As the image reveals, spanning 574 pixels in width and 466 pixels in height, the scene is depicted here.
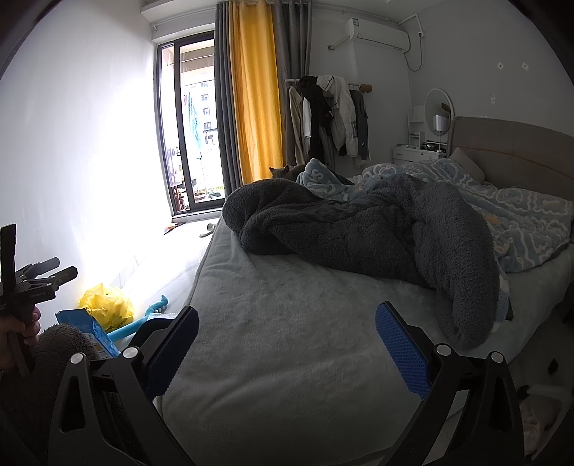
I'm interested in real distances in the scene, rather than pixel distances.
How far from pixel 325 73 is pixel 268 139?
1.032 meters

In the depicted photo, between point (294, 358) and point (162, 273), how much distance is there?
4.625 ft

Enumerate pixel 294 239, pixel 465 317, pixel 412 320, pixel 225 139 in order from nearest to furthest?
pixel 465 317
pixel 412 320
pixel 294 239
pixel 225 139

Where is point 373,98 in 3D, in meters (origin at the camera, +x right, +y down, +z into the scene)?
(1.008, -1.659, 2.017)

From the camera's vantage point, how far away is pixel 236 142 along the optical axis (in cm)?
192.0

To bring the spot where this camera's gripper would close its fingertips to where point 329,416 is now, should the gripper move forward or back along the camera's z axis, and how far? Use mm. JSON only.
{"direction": "forward", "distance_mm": 61}

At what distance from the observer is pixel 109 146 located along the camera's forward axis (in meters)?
1.124

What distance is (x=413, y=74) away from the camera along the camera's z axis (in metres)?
1.783

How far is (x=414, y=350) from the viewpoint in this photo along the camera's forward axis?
0.069 meters

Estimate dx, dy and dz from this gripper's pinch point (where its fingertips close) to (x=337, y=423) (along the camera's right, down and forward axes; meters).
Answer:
(0.056, 0.169, 0.052)

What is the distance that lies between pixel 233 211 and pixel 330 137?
1.797 meters

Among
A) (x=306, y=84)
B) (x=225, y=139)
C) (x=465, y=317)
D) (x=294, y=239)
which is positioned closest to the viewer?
(x=465, y=317)

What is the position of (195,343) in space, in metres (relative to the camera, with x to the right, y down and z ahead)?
(-0.144, 0.161, 0.300)

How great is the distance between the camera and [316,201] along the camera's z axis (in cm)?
66.3

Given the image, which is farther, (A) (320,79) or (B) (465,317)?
(A) (320,79)

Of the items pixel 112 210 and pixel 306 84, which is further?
pixel 306 84

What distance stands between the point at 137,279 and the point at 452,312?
1701 mm

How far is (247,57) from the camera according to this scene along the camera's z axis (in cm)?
155.4

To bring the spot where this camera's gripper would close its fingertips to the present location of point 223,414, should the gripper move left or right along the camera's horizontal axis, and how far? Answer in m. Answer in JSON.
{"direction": "left", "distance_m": 0.076}

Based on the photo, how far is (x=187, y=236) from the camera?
1.937 meters

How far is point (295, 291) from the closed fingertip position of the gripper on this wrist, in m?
0.301

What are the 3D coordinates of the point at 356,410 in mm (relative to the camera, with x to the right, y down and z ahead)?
(81, 197, 192)

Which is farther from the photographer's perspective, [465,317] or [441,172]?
[441,172]

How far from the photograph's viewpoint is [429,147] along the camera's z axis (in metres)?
1.851

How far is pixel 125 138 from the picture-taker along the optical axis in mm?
1344

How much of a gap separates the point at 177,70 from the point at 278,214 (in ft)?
8.482

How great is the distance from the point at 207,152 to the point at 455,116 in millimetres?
2752
